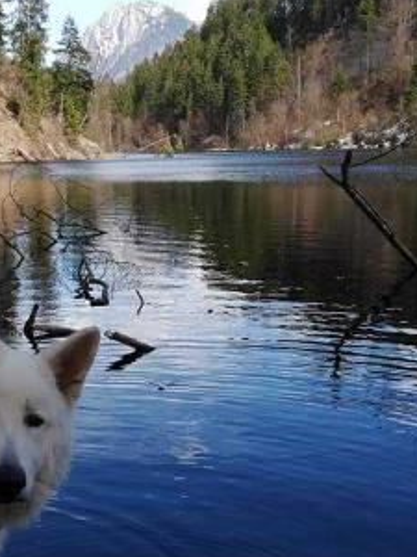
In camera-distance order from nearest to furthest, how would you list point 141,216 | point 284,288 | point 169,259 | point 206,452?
point 206,452
point 284,288
point 169,259
point 141,216

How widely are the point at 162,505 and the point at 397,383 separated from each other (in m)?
7.20

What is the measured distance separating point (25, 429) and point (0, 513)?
0.61m

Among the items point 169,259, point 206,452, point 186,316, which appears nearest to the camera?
point 206,452

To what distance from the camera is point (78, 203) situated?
172 feet

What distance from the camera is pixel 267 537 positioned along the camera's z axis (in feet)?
29.2

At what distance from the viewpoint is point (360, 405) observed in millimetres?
13803

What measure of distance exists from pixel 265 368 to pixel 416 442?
4.57 m

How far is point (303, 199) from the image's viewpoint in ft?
182

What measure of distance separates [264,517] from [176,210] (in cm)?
4241

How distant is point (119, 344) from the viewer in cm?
1836

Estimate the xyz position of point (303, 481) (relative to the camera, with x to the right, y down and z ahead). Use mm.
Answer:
(1245, 2671, 10466)

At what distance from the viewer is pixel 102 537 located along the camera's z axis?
8.69 m

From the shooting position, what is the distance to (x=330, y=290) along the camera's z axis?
25798 mm

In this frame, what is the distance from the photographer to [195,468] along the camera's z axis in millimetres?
10809

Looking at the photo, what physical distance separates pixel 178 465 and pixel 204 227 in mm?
32423

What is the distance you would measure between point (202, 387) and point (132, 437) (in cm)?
305

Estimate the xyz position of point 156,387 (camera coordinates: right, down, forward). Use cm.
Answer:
(-97, 203, 1485)

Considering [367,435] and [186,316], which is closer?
[367,435]

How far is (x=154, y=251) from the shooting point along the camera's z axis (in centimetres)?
3432

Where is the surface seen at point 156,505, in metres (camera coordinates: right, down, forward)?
(-0.63, 2.77, 9.53)

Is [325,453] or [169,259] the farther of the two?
[169,259]

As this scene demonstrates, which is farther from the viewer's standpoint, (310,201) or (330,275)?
(310,201)
